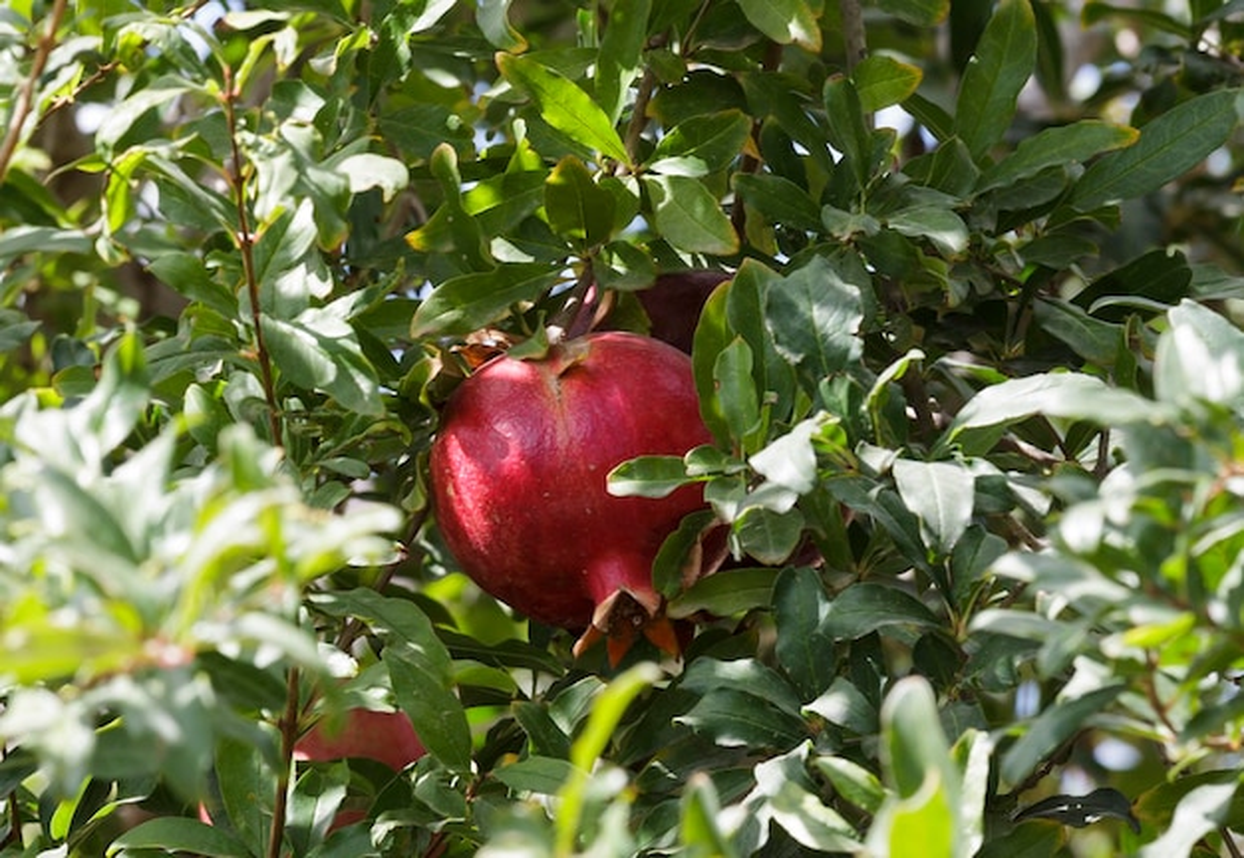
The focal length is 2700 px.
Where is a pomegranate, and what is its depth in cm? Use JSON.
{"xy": [559, 483], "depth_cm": 80.7}
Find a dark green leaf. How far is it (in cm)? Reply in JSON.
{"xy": [1058, 149], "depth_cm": 88.0}
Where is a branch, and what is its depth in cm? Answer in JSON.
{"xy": [249, 251], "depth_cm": 79.4}
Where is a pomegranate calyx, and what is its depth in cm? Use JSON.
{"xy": [628, 624], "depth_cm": 84.3}
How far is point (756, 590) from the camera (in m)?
0.830
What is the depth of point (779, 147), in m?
0.913
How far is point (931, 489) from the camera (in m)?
0.738
